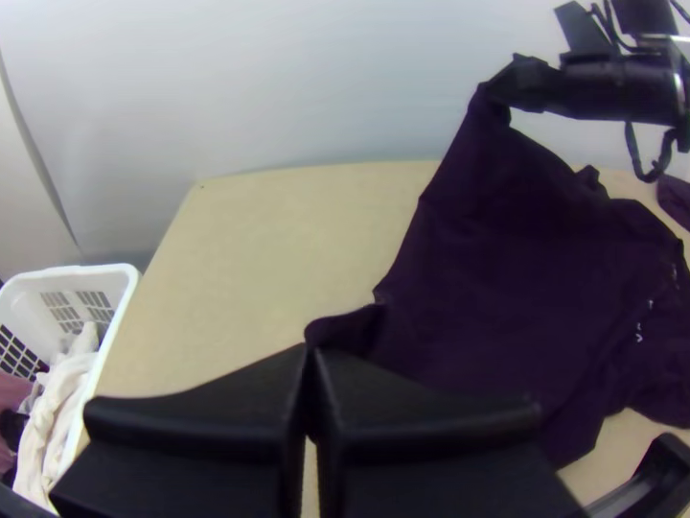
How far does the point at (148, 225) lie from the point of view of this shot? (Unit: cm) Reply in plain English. It's about 62.6 cm away.
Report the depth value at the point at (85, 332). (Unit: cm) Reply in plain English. Estimated at 45.9 cm.
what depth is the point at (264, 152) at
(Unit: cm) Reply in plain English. It's 55.5 cm away.
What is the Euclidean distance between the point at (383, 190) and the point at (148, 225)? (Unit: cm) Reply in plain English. roughly 50.3 cm
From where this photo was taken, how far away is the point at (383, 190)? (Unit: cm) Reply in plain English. 49.9 cm from the camera.
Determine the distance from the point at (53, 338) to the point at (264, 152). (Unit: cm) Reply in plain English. About 58.8 cm apart.
